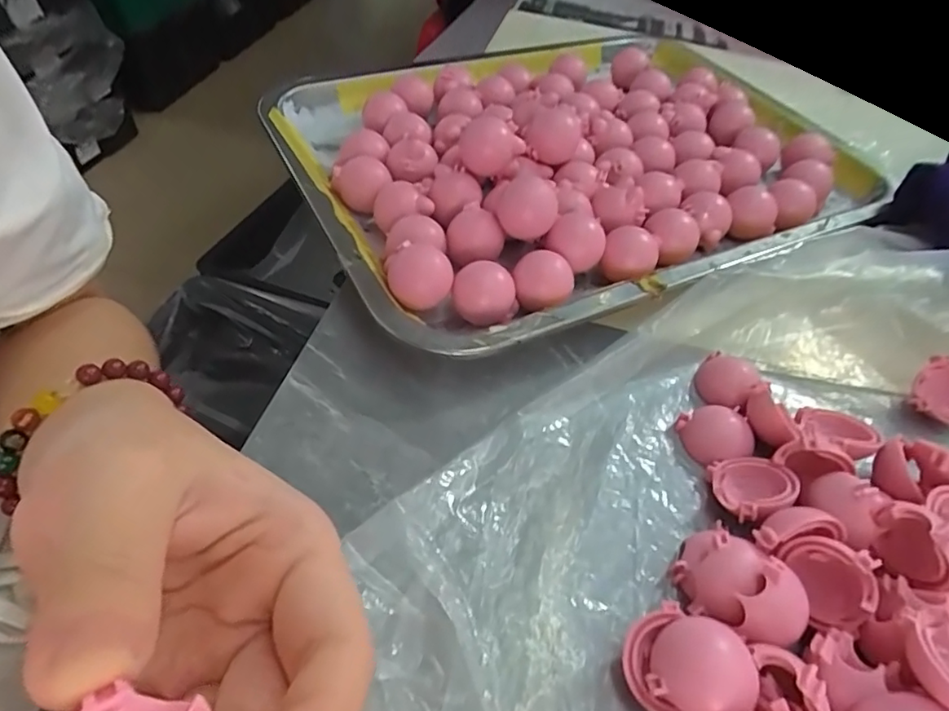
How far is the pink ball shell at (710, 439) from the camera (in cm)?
23.7
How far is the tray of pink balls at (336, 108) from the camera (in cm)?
35.5
